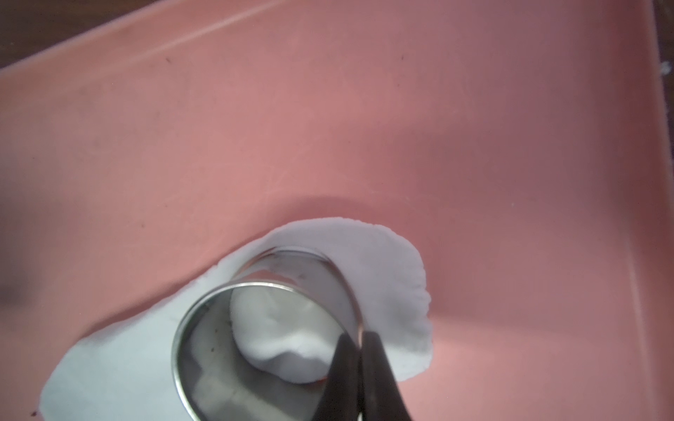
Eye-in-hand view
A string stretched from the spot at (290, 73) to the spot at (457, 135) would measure 9 centimetres.
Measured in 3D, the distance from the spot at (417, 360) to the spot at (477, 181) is 9 centimetres.
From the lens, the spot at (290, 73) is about 12 centimetres away.
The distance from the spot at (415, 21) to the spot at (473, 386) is 17 centimetres.
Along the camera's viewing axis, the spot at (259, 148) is 12 centimetres out.
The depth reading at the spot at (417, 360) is 12 centimetres.
